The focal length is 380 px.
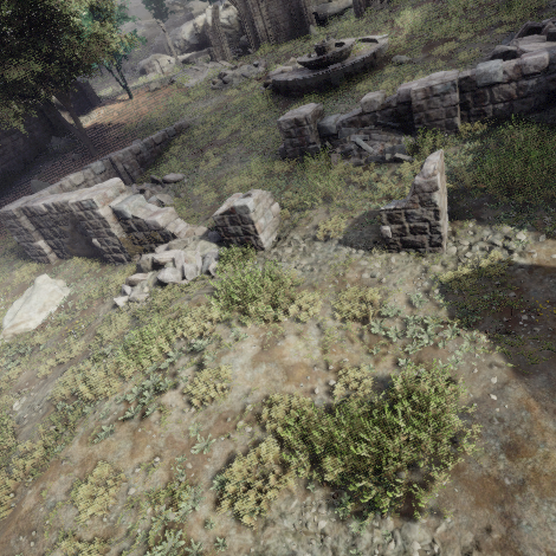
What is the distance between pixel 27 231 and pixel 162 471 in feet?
41.1

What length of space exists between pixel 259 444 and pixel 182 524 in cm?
157

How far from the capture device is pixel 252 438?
20.7 feet

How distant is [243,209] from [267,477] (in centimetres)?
637

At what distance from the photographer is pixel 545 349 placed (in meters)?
5.93

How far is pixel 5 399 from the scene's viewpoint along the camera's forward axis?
33.7 feet

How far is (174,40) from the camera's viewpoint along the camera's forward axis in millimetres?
53595

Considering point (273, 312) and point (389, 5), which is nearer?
point (273, 312)

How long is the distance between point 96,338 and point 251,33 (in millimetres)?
29308

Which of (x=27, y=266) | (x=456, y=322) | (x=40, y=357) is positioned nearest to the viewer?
(x=456, y=322)

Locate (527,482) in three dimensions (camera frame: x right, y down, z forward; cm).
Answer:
(333, 273, 475)

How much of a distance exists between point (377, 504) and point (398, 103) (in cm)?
1105

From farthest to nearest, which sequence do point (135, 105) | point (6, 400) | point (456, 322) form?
point (135, 105) > point (6, 400) > point (456, 322)

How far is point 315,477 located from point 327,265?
15.8 feet

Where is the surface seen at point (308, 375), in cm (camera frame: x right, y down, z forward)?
(59, 184, 704)

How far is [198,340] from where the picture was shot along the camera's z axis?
25.1 ft

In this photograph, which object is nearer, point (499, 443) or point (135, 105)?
point (499, 443)

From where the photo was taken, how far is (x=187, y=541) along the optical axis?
18.3 ft

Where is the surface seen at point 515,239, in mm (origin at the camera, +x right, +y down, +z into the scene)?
(5030, -806, 7607)

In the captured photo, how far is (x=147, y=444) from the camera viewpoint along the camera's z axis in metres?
6.70

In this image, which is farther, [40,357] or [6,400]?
[40,357]

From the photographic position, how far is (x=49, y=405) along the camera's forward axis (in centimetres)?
887

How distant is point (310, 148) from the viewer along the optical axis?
13.5m
